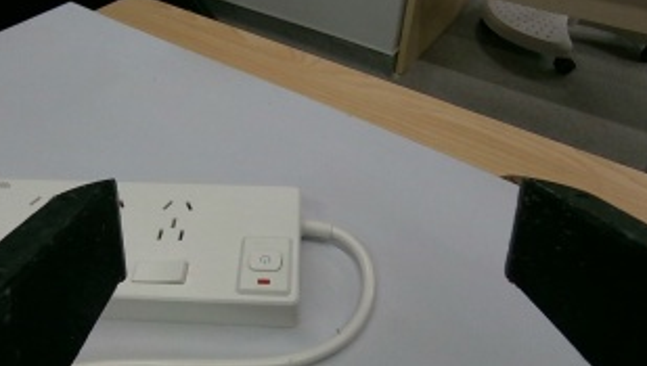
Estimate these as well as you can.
3D dist point 191,310 to the strip at 137,243: 5.3 cm
3D dist point 262,226 to point 287,124: 13.3 cm
3D dist point 543,28 to point 562,145: 143.1 cm
3D dist point 432,32 to point 329,220: 149.6 cm
camera-to-strip at 137,243 distance: 25.8 cm
more distant: point 562,145 or point 191,310: point 562,145
less depth (point 432,32 vs point 287,124): point 287,124
closest to lens, point 543,28 or point 262,226: point 262,226
